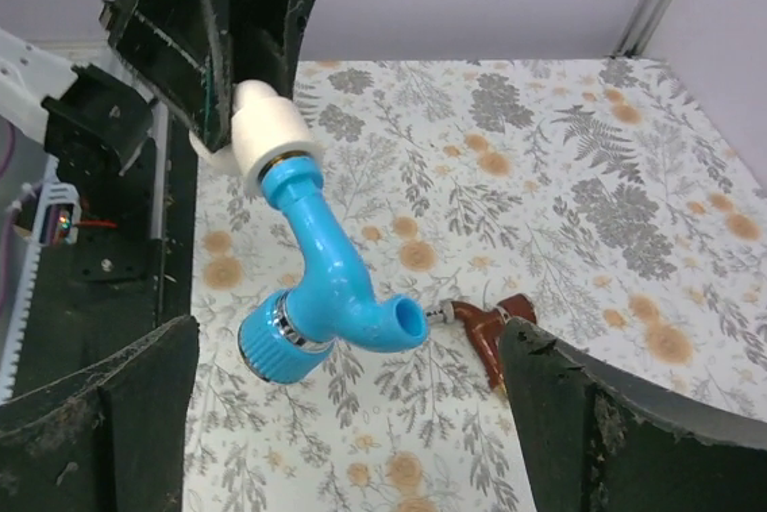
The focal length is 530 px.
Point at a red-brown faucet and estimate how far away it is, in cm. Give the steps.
Location: (486, 331)
Edges: (471, 342), (524, 294)
Apparent size = √((524 - 471)² + (342 - 294)²) = 72 px
True size ≈ 6.9 cm
Distance = focal length × true size / apparent size = 530 × 6.9 / 72 = 50.8 cm
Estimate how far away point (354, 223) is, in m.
0.582
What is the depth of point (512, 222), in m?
0.602
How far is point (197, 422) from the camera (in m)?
0.444
